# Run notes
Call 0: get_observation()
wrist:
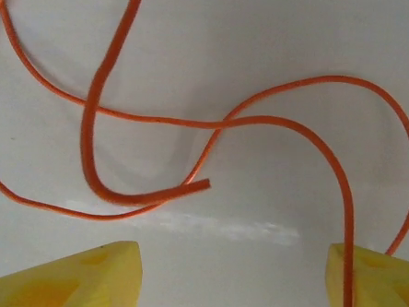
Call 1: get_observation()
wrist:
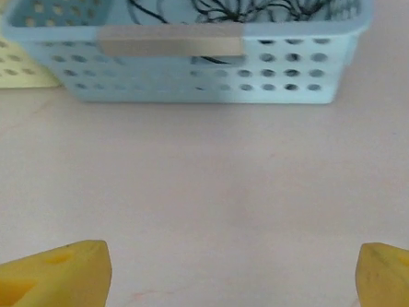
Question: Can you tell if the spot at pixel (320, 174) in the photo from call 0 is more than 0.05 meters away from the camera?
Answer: Yep.

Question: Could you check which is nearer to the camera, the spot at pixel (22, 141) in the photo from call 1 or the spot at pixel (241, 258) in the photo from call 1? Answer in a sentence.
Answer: The spot at pixel (241, 258) in the photo from call 1 is in front.

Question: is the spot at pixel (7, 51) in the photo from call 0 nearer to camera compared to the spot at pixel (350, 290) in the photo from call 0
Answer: Nope.

